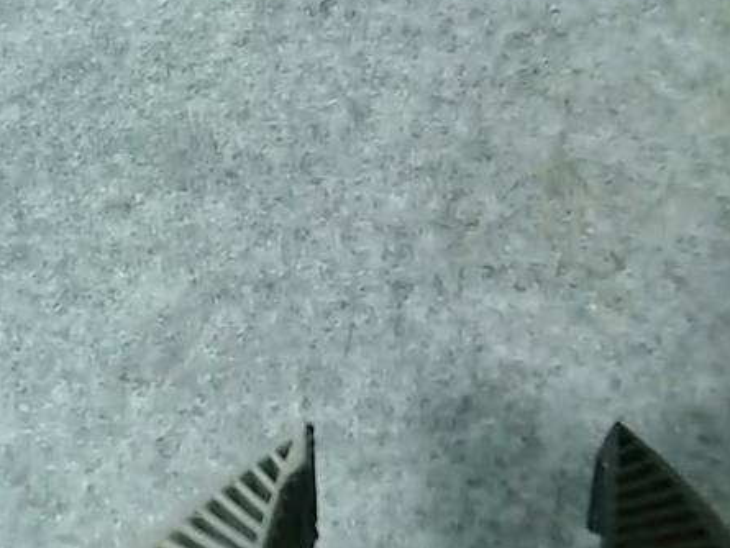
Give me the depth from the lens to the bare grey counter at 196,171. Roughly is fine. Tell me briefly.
That's 189 millimeters.
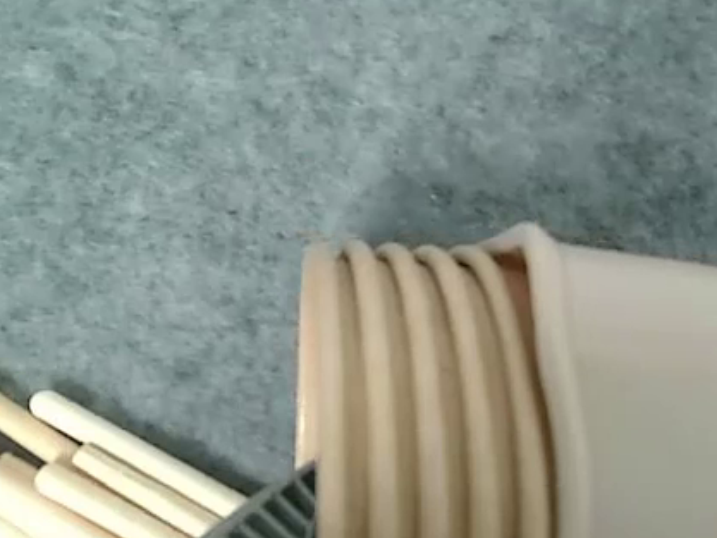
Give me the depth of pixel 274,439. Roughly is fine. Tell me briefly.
That's 163 millimeters.
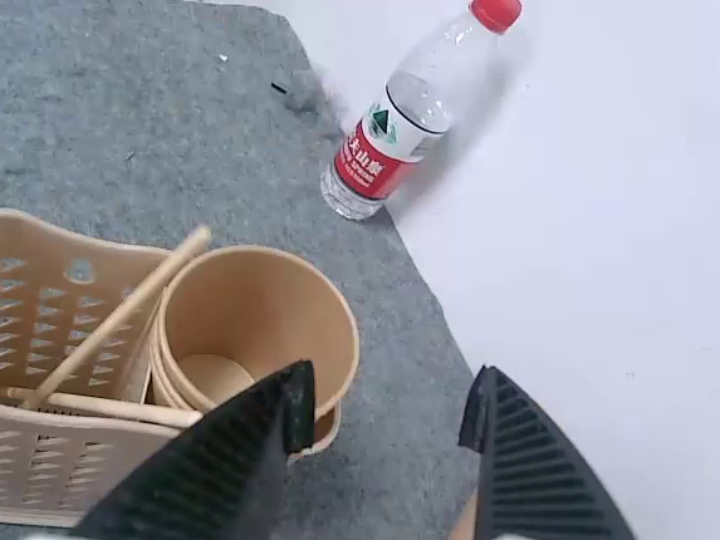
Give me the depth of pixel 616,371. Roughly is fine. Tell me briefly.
That's 440 millimeters.
